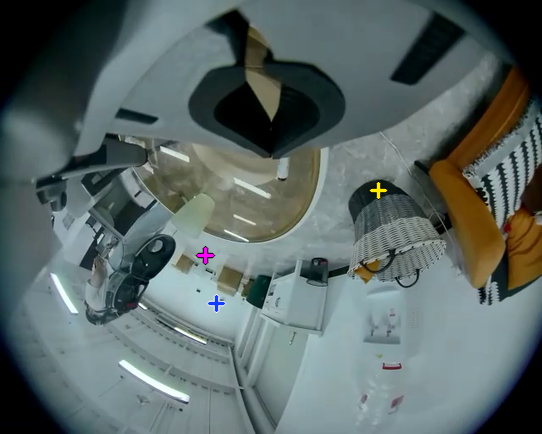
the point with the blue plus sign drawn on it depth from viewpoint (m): 4.66
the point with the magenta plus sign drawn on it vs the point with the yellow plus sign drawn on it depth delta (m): 2.55
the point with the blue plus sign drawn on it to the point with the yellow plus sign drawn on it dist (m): 6.30
